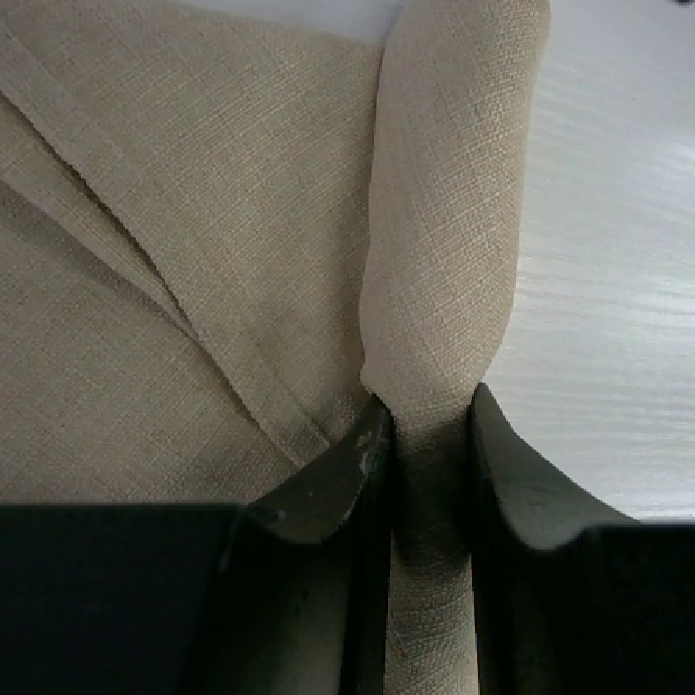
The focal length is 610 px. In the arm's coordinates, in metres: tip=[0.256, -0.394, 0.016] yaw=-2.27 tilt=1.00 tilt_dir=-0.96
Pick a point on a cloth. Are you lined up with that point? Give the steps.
Cloth: pixel (217, 228)
Spot straight below the gripper: (428, 400)
Offset right in the image ≈ -0.049 m
Offset up in the image ≈ 0.040 m
Image right, in the arm's axes = (cos(yaw), sin(yaw)) = (cos(-2.27), sin(-2.27)) = (-0.644, -0.765)
Image up, in the arm's axes = (-sin(yaw), cos(yaw)) = (0.765, -0.644)
Move = offset right · image right + offset up · image up = -0.049 · (-0.644, -0.765) + 0.040 · (0.765, -0.644) = (0.062, 0.012) m
Target = tip + move = (0.256, -0.394) + (0.062, 0.012) = (0.318, -0.382) m
Length of the move = √(0.062² + 0.012²) = 0.063 m
Lined up (within 0.02 m)? 0.063 ≥ 0.02, so no
